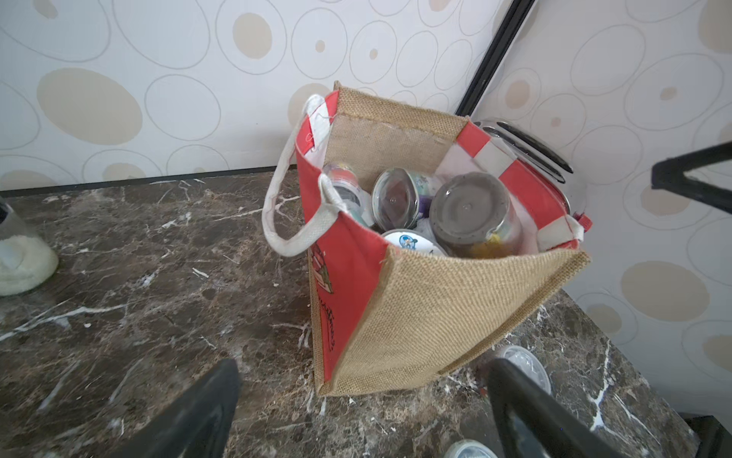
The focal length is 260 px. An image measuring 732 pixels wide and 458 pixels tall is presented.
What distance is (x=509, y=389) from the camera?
0.269 ft

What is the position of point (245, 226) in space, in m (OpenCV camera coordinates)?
(-0.197, -0.004, 0.429)

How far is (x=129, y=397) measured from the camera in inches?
10.37

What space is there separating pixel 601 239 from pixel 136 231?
832 millimetres

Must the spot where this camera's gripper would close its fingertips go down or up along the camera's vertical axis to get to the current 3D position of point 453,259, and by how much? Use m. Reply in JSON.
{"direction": "up", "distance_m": 0.032}

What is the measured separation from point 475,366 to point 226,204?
0.471m

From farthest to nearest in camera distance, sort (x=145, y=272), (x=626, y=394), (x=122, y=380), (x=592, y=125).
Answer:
1. (x=592, y=125)
2. (x=626, y=394)
3. (x=145, y=272)
4. (x=122, y=380)

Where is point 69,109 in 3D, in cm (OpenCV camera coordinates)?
(-41.2, -15.6, 35.8)

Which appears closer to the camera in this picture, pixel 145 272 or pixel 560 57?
pixel 145 272

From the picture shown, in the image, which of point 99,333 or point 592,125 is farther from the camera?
point 592,125

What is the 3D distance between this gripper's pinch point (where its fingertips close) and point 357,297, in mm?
120

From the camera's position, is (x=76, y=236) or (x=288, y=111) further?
(x=288, y=111)

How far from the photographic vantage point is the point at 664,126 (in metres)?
0.425

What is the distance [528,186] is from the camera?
0.306m

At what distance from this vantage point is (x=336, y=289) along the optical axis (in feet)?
0.897

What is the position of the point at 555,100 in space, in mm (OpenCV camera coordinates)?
(412, -257, 548)

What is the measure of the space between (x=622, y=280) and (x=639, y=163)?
0.212m

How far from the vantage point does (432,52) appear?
56.0 cm

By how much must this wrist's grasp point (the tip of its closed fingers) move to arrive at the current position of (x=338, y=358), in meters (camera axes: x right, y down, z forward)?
(-0.026, 0.076, 0.172)

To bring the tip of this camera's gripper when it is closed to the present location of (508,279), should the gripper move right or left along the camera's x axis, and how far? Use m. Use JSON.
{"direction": "right", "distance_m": 0.112}

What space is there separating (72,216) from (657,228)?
0.940 metres

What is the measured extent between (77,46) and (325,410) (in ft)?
1.708

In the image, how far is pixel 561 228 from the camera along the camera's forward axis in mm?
256

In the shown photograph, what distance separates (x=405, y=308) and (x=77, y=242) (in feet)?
1.459

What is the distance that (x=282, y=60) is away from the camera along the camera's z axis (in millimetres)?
440

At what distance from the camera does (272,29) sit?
0.404 meters

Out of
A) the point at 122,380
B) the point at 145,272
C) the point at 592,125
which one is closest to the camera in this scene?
the point at 122,380
